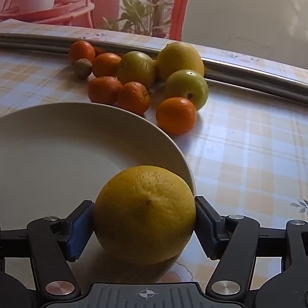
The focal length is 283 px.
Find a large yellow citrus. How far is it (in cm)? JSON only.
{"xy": [145, 213], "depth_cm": 11.0}
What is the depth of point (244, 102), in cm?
32.6
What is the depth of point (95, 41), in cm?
39.0
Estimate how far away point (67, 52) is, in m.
0.404
